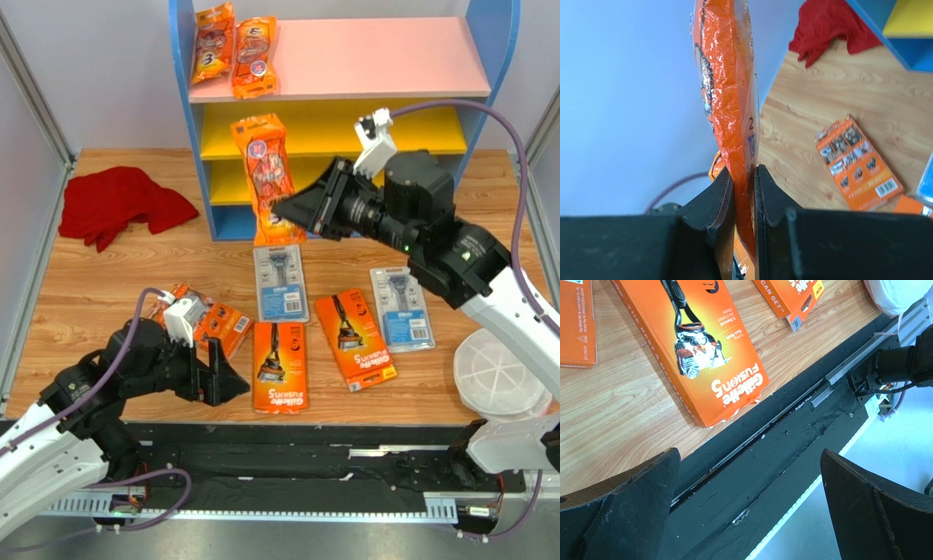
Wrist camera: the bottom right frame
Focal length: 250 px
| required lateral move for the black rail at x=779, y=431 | Right |
